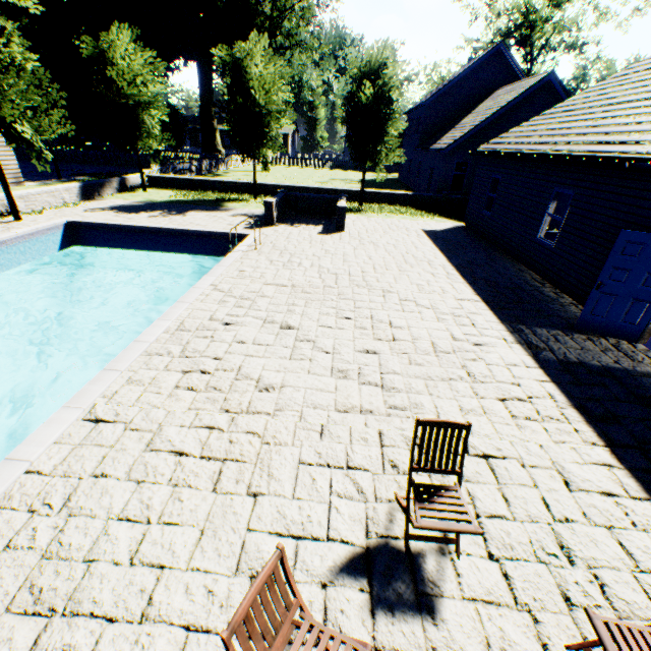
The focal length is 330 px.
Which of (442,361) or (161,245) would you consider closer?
(442,361)

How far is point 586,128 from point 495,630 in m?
12.6

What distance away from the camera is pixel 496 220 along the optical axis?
13609 millimetres

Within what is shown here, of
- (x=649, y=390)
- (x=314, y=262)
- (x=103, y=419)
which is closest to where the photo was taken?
(x=103, y=419)

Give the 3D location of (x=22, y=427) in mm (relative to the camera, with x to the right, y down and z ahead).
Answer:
(-5934, 2005, 6383)

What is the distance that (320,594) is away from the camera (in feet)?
9.05

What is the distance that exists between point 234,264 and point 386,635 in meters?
8.93

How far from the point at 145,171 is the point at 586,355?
25354 mm

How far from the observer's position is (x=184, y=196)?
19406mm

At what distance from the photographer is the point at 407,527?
314 centimetres

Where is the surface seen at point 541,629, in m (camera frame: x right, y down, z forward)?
(1.76, 2.47, 2.64)

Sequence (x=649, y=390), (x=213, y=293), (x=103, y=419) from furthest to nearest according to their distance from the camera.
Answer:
(x=213, y=293), (x=649, y=390), (x=103, y=419)

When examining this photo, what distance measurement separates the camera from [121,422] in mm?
4250

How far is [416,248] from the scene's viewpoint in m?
12.5

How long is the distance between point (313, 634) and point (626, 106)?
1379 cm

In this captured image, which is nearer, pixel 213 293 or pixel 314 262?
pixel 213 293

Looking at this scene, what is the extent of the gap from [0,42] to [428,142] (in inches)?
1032

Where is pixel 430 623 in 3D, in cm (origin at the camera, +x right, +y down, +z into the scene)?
(85, 241, 264)

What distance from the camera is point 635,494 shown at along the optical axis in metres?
3.77

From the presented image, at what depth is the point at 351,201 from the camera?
846 inches

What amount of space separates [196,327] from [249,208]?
43.1 ft

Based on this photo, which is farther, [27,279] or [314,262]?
[27,279]

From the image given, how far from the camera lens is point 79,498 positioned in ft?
11.0
